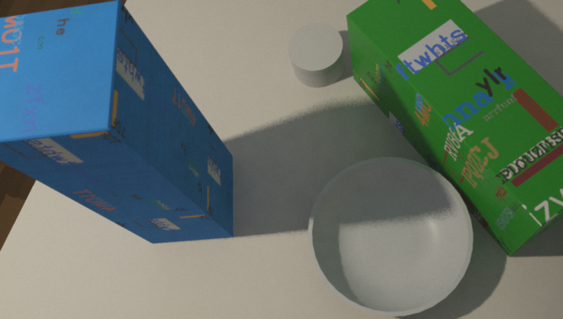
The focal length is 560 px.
<question>With the spot at pixel x=507, y=113 as zero, what's the depth of the spot at pixel x=116, y=288 (inches)?</question>
<answer>About 4.1 inches.</answer>
<question>Say how far the spot at pixel x=507, y=113 is from the bowl at x=390, y=236. Give it in inches.</question>
<answer>About 5.0 inches.</answer>
<question>What distance is the bowl at x=390, y=236 from the camera at (inches)?</question>
<answer>About 16.5 inches.</answer>
<question>How far is the spot at pixel x=426, y=146 from where the picture was taken (inches)?</question>
<answer>About 16.3 inches.</answer>
<question>What's the distance to the spot at pixel x=22, y=8 from the camera position (inches)?</question>
<answer>About 71.7 inches.</answer>
<question>Is the spot at pixel x=536, y=143 or is the spot at pixel x=411, y=125 the farther one from the camera?</question>
<answer>The spot at pixel x=411, y=125.</answer>
